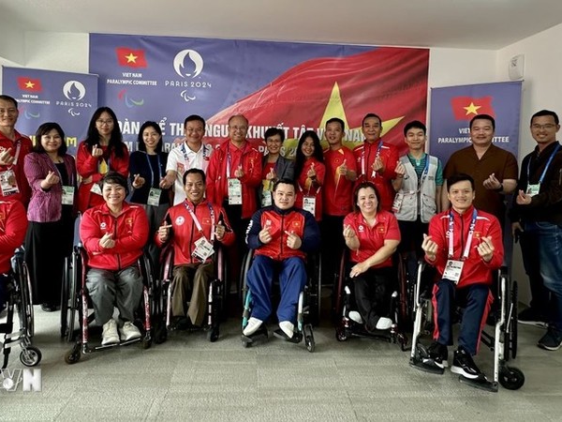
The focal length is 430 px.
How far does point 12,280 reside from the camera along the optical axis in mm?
2453

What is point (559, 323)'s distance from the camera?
10.2 feet

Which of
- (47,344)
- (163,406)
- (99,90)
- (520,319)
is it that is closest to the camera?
(163,406)

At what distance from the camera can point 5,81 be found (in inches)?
160

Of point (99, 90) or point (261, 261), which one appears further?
point (99, 90)

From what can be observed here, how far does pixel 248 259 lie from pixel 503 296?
62.5 inches

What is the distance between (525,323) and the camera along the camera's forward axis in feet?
11.8

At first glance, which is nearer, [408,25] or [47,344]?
[47,344]

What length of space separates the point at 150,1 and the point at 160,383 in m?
2.82

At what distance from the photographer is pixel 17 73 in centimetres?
407

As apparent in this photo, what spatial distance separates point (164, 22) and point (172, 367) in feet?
9.84

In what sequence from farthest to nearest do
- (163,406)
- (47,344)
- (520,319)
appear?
(520,319)
(47,344)
(163,406)

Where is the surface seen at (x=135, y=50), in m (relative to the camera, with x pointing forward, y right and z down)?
(4.29, -1.46, -1.61)

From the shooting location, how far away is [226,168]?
3.64 meters

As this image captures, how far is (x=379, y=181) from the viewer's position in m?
3.61

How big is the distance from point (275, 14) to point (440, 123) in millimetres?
2005

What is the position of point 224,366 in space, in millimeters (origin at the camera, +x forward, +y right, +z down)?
(2603, -343, 935)

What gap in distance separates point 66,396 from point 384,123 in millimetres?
3736

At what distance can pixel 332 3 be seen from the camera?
11.2ft

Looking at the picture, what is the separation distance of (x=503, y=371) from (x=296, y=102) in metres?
3.04

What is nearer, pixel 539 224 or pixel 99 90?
pixel 539 224

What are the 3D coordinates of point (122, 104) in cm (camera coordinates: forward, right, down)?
(434, -161, -108)

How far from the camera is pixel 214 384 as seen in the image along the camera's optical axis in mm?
2379
